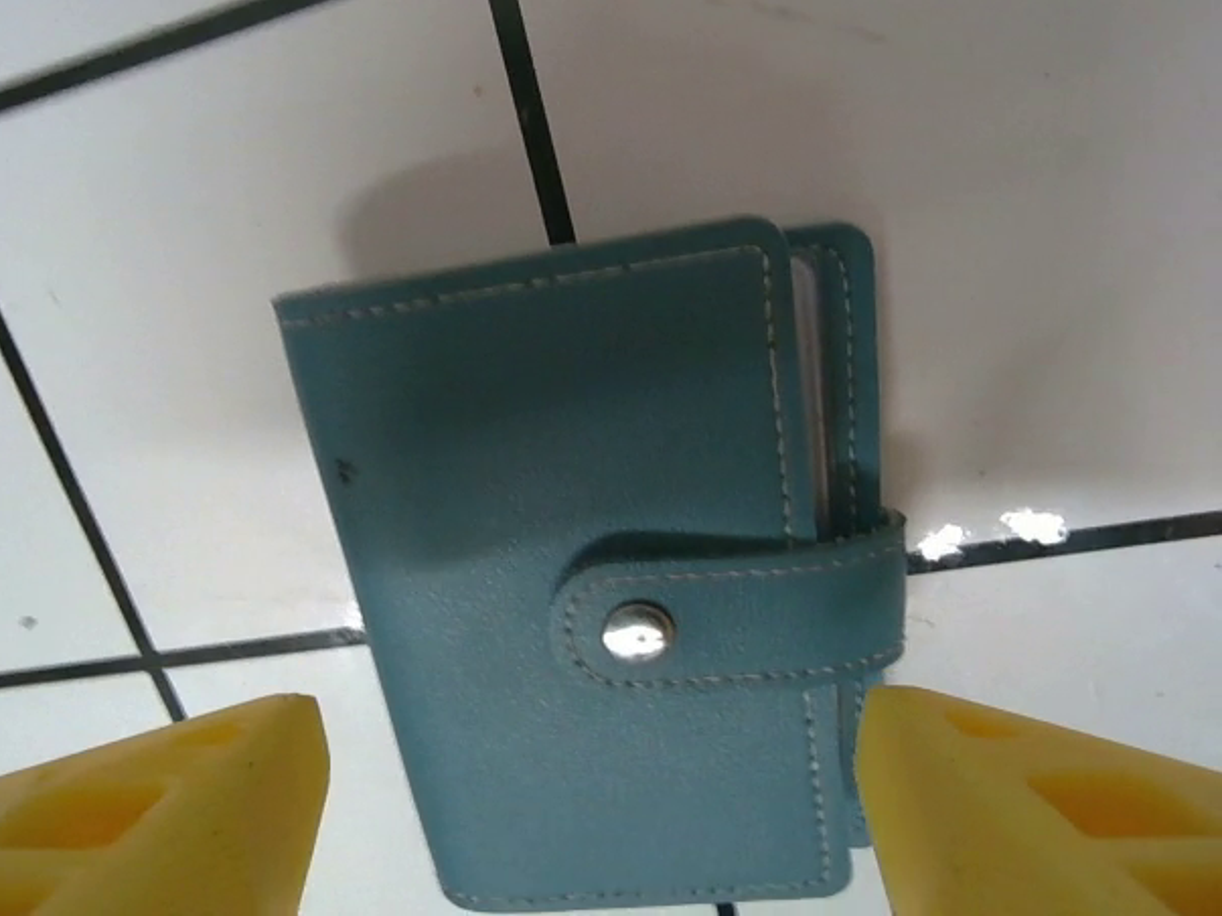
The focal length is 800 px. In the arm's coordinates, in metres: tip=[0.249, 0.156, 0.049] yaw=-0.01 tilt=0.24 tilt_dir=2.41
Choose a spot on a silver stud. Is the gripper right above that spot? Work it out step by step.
Silver stud: pixel (635, 635)
Going straight down, the gripper lands at: (612, 650)
Offset right in the picture ≈ 0.003 m
Offset up in the picture ≈ 0.002 m
Picture right, in the arm's axes = (cos(yaw), sin(yaw)) = (cos(-0.01), sin(-0.01)) = (1.000, -0.010)
Picture up, in the arm's axes = (-sin(yaw), cos(yaw)) = (0.010, 1.000)
Move = offset right × picture right + offset up × picture up = 0.003 × (1.000, -0.010) + 0.002 × (0.010, 1.000) = (0.003, 0.002) m
Target = tip + move = (0.249, 0.156) + (0.003, 0.002) = (0.252, 0.158) m
Distance to move = √(0.003² + 0.002²) = 0.004 m
Lined up (within 0.02 m)? 0.004 < 0.02, so yes
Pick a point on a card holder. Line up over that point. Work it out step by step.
Card holder: pixel (574, 554)
Going straight down, the gripper lands at: (612, 650)
Offset right in the picture ≈ -0.005 m
Offset up in the picture ≈ 0.014 m
Picture right, in the arm's axes = (cos(yaw), sin(yaw)) = (cos(-0.01), sin(-0.01)) = (1.000, -0.010)
Picture up, in the arm's axes = (-sin(yaw), cos(yaw)) = (0.010, 1.000)
Move = offset right × picture right + offset up × picture up = -0.005 × (1.000, -0.010) + 0.014 × (0.010, 1.000) = (-0.005, 0.014) m
Target = tip + move = (0.249, 0.156) + (-0.005, 0.014) = (0.244, 0.170) m
Distance to move = √((-0.005)² + 0.014²) = 0.015 m
Lined up to begin with (within 0.02 m)? 0.015 < 0.02, so yes
